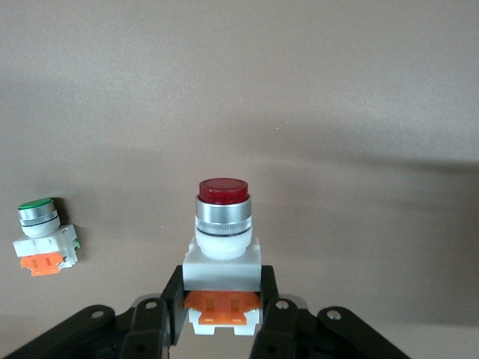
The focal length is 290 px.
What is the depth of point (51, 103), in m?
0.242
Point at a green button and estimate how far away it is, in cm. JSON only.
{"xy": [35, 203], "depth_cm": 24.6}
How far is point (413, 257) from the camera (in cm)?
28.4
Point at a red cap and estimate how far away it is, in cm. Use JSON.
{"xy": [217, 191], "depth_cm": 13.1}
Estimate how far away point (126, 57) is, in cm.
23.4
